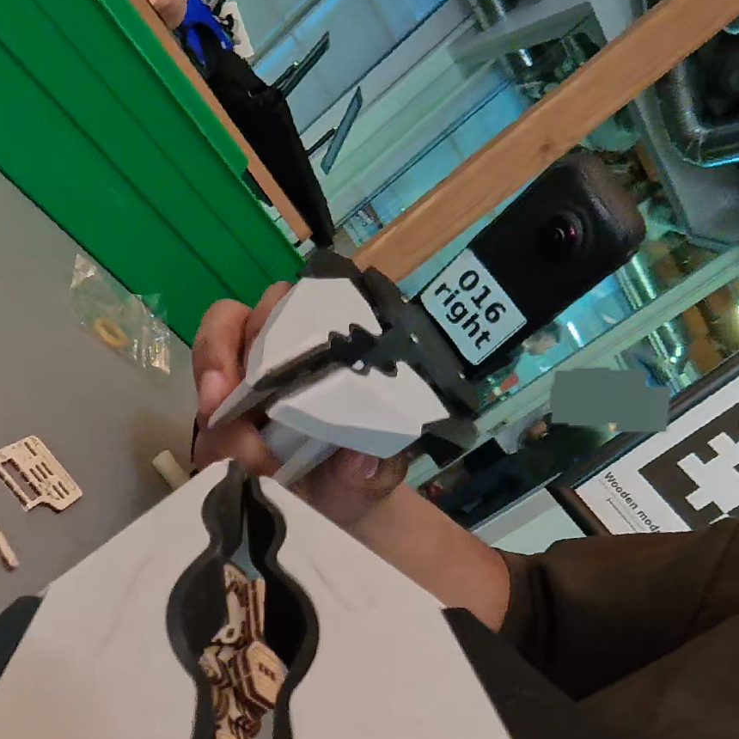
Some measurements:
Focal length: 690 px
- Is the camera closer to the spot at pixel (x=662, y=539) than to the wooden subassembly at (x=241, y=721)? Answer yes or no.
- no
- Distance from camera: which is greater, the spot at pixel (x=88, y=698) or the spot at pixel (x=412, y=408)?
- the spot at pixel (x=412, y=408)
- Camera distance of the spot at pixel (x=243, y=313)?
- ~270 millimetres
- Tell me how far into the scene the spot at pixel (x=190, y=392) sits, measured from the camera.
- ~446 millimetres
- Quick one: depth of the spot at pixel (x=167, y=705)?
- ~70 millimetres
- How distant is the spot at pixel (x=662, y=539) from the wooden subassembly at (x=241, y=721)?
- ~352 millimetres
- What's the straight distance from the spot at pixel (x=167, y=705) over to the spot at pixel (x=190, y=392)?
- ~390 millimetres
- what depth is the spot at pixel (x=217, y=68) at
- ~1623 millimetres
